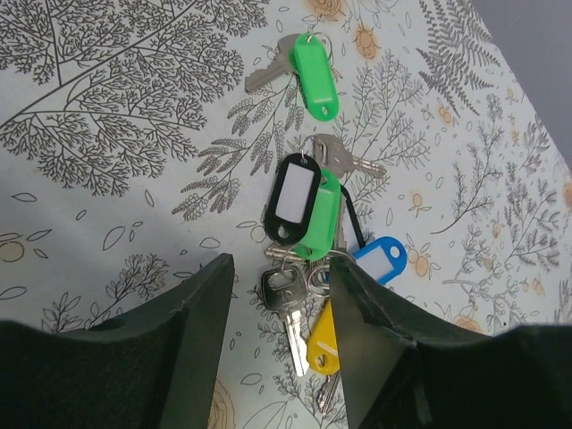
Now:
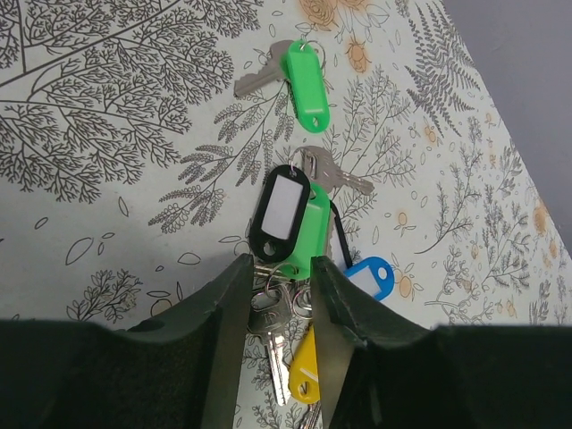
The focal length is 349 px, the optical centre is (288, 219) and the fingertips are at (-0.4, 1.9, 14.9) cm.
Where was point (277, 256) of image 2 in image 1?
[291, 238]
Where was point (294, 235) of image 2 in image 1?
[307, 219]
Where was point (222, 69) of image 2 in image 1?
[233, 67]
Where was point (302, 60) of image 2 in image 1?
[309, 52]
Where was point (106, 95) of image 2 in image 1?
[130, 99]
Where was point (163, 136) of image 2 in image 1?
[181, 133]
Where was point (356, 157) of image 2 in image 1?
[367, 142]
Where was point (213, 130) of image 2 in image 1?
[226, 124]
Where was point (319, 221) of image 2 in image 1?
[330, 205]
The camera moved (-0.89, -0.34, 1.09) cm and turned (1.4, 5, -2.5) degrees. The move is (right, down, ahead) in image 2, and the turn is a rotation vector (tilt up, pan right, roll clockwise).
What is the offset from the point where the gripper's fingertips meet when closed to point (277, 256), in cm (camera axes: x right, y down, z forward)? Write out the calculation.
Match in image 1: (291, 238)
Lens distortion: small
With the camera's turn undone = (291, 238) rotated by (-1.4, -5, 2.5) degrees = (259, 246)
Shift in x = 259 - 277 = -18 px
Pixels from centre = 259 - 288 = -29 px
Depth = (focal length * move right - pixels from centre * move ahead) / shift = (349 * (-0.89) - (-29) * 1.09) / (-18) = (-310.61 - (-31.61)) / (-18) = -279 / (-18) = 15.5 cm
Right of the camera = (x - centre x) * depth / focal length = (277 - 288) * 15.5 / 349 = -0.5 cm
Down from the camera = (y - centre y) * depth / focal length = (256 - 219) * 15.5 / 349 = 1.6 cm
Offset = (right, down, depth) - fingertips = (-0.5, 1.6, 15.5) - (-0.4, 1.9, 14.9) = (-0.1, -0.3, 0.6) cm
Between the fingers? maybe
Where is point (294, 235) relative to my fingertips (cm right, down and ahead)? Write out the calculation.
Match in image 1: (307, 219)
Lens distortion: small
With the camera's turn undone = (307, 219) rotated by (-1.4, -5, 2.5) degrees = (276, 228)
Shift in x = 276 - 294 = -18 px
Pixels from centre = 276 - 288 = -12 px
Depth = (focal length * move right - pixels from centre * move ahead) / shift = (349 * (-0.89) - (-12) * 1.09) / (-18) = (-310.61 - (-13.08)) / (-18) = -297.53 / (-18) = 16.5 cm
Right of the camera = (x - centre x) * depth / focal length = (294 - 288) * 16.5 / 349 = 0.3 cm
Down from the camera = (y - centre y) * depth / focal length = (235 - 219) * 16.5 / 349 = 0.8 cm
Offset = (right, down, depth) - fingertips = (0.3, 0.8, 16.5) - (-0.4, 1.9, 14.9) = (0.7, -1.1, 1.6) cm
Between the fingers? no
